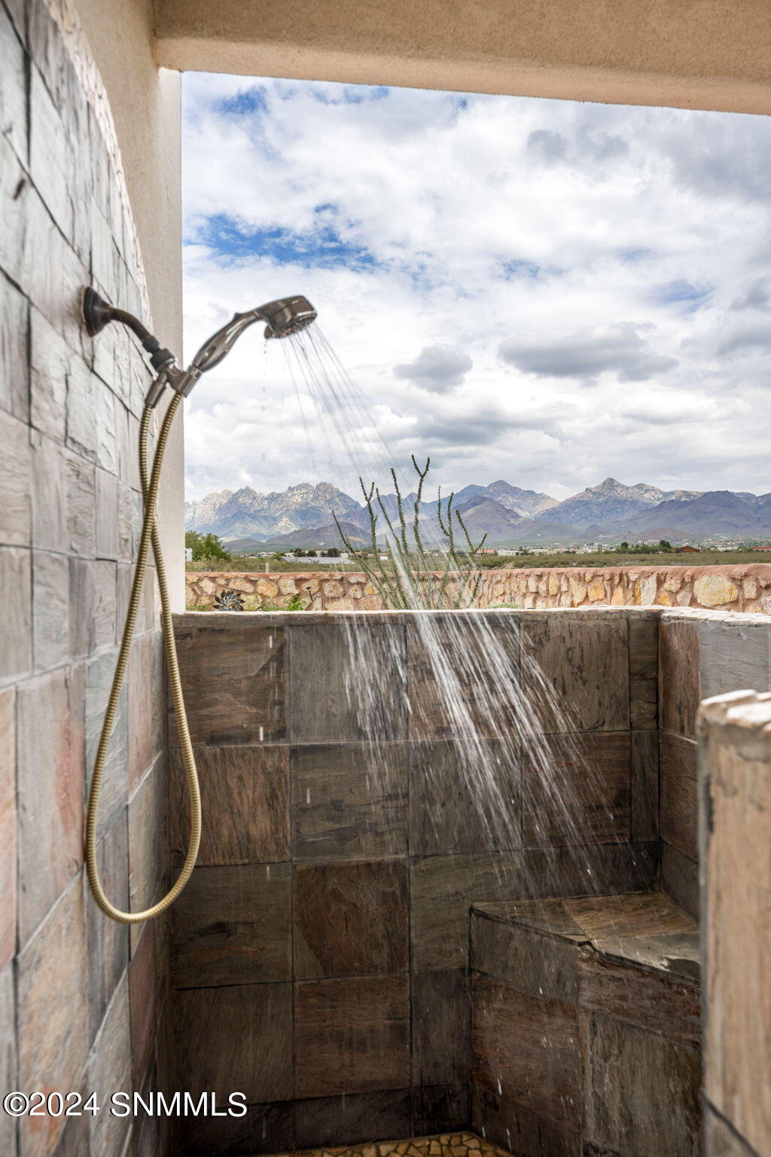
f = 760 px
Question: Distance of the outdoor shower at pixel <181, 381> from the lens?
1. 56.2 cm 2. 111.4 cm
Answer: 2. 111.4 cm

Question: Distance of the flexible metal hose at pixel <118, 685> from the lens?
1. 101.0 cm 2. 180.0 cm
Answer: 1. 101.0 cm

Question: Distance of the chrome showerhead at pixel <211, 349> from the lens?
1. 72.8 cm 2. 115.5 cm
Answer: 2. 115.5 cm

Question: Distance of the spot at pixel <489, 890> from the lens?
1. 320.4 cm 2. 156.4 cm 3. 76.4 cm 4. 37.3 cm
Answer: 2. 156.4 cm

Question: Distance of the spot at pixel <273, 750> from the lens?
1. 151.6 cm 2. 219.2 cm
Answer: 1. 151.6 cm

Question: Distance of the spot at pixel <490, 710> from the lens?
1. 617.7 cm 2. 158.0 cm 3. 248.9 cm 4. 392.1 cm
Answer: 2. 158.0 cm

